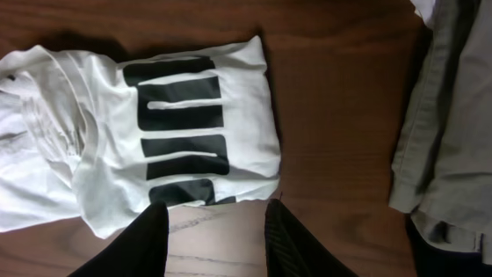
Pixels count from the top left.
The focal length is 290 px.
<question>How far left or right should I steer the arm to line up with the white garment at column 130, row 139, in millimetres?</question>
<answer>86 mm to the left</answer>
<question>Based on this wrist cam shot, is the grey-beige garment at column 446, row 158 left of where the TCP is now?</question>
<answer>No</answer>
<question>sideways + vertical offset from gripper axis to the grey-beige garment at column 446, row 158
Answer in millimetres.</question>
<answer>213 mm to the right, 73 mm down</answer>
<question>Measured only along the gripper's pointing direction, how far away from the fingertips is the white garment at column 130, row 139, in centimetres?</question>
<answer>17.4 cm</answer>
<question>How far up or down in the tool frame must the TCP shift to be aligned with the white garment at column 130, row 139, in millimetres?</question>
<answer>65 mm down</answer>
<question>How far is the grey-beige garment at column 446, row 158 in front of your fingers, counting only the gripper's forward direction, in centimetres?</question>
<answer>15.4 cm</answer>
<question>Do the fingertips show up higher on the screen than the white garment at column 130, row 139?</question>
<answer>No</answer>
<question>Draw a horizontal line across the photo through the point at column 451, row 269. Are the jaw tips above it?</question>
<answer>Yes</answer>
